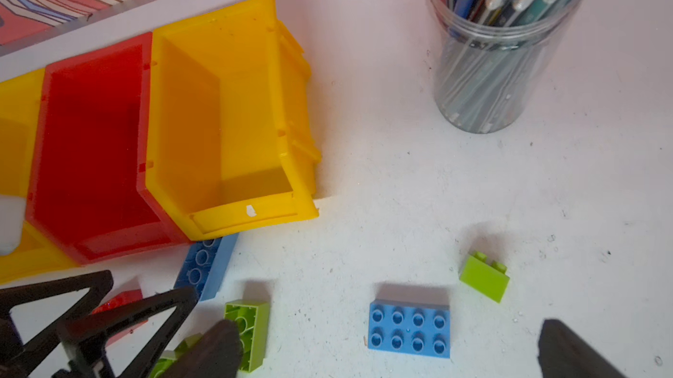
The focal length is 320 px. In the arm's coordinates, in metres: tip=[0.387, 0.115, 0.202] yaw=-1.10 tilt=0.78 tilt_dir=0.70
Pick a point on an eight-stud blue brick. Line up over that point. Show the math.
Eight-stud blue brick: pixel (417, 335)
Spot straight below the gripper: (431, 283)
Offset right in the picture ≈ -0.011 m
Offset up in the picture ≈ -0.034 m
Picture right, in the arm's axes = (cos(yaw), sin(yaw)) = (cos(-1.10), sin(-1.10)) = (0.454, -0.891)
Picture up, in the arm's axes = (-sin(yaw), cos(yaw)) = (0.891, 0.454)
Move = offset right × picture right + offset up × picture up = -0.011 × (0.454, -0.891) + (-0.034) × (0.891, 0.454) = (-0.035, -0.006) m
Target = tip + move = (0.387, 0.115) + (-0.035, -0.006) = (0.352, 0.109) m
Distance to move = √((-0.035)² + (-0.006)²) = 0.036 m
Already lined up (within 0.02 m)? 0.036 ≥ 0.02, so no
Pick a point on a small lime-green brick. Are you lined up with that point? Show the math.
Small lime-green brick: pixel (484, 275)
Spot straight below the gripper: (431, 283)
Offset right in the picture ≈ 0.042 m
Offset up in the picture ≈ 0.008 m
Picture right, in the arm's axes = (cos(yaw), sin(yaw)) = (cos(-1.10), sin(-1.10)) = (0.454, -0.891)
Picture up, in the arm's axes = (-sin(yaw), cos(yaw)) = (0.891, 0.454)
Move = offset right × picture right + offset up × picture up = 0.042 × (0.454, -0.891) + 0.008 × (0.891, 0.454) = (0.026, -0.034) m
Target = tip + move = (0.387, 0.115) + (0.026, -0.034) = (0.413, 0.081) m
Distance to move = √(0.026² + (-0.034)²) = 0.043 m
Lined up (within 0.02 m)? 0.043 ≥ 0.02, so no
